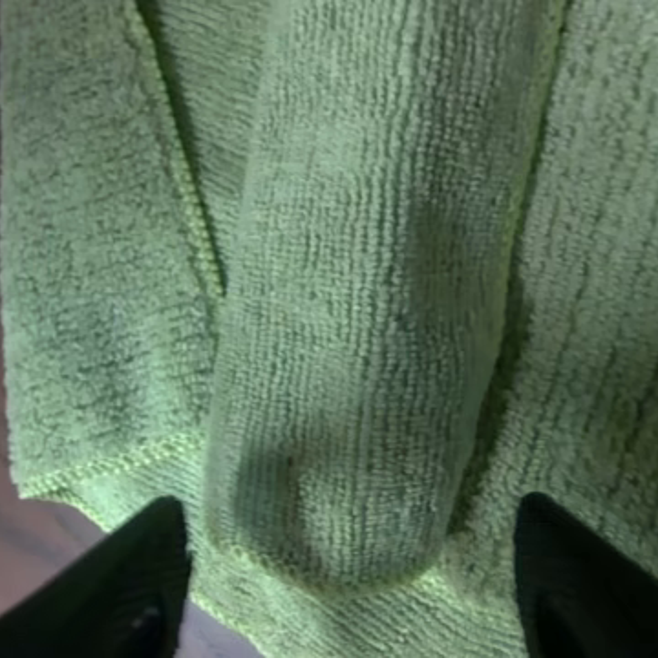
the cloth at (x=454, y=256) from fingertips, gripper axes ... 1.8 cm to the right / 4.2 cm up / 1.7 cm forward
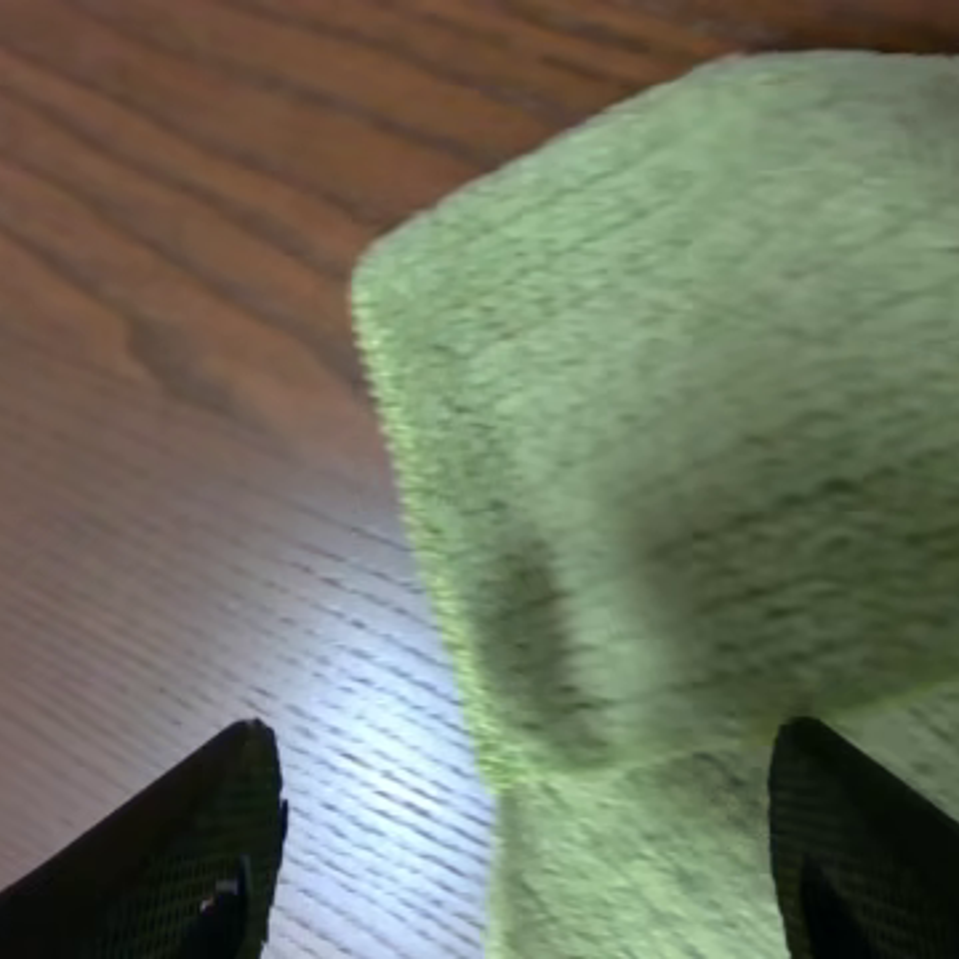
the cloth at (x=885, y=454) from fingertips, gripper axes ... 4.0 cm to the right / 3.4 cm up / 1.5 cm forward
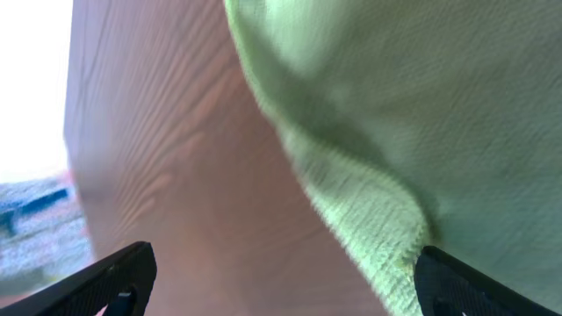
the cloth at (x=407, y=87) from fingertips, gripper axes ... 4.6 cm to the right / 5.0 cm up / 3.5 cm forward
